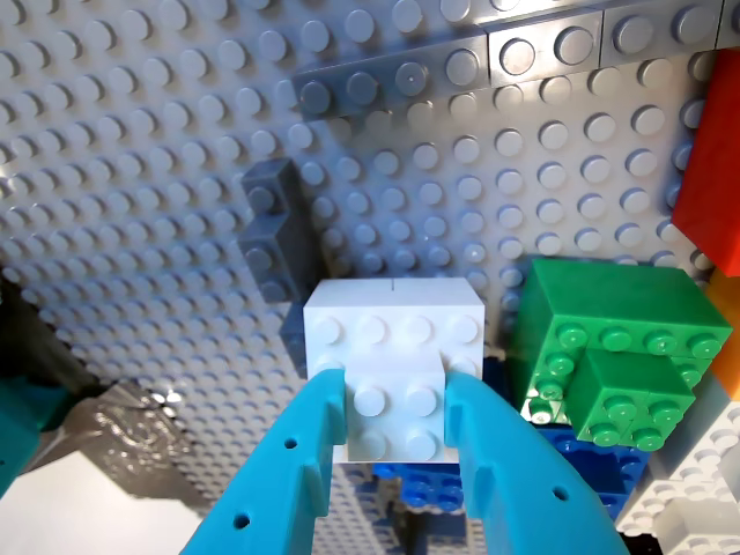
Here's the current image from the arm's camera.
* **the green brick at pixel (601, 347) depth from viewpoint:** 2.9 inches.
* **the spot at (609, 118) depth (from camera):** 2.7 inches.
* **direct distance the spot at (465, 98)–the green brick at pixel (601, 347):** 2.0 inches.
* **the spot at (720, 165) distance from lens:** 2.4 inches.
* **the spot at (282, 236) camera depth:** 2.8 inches.
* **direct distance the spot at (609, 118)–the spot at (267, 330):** 3.6 inches.
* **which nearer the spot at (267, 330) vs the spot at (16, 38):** The spot at (16, 38).
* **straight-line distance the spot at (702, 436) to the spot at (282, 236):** 3.8 inches.
